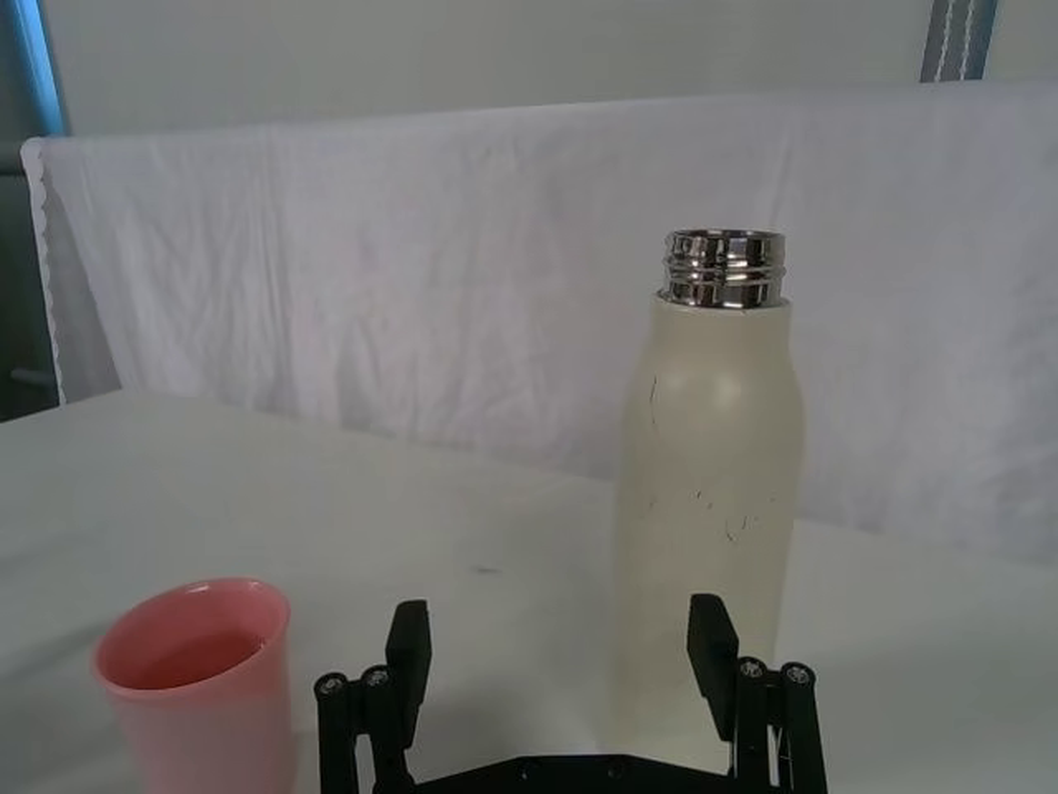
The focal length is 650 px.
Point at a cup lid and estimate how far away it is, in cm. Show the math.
Pixel: (200, 697)
Endpoints: (107, 689), (288, 684)
Span in the image = √((288 − 107)² + (689 − 684)²) = 181 px
Real span ≈ 6.2 cm
Distance = focal length × real span / span in the image = 650 × 6.2 / 181 = 22.3 cm
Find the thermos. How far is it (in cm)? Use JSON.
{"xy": [711, 498], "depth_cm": 21.8}
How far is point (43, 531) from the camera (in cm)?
49.2
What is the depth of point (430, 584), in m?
0.420
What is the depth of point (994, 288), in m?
0.455
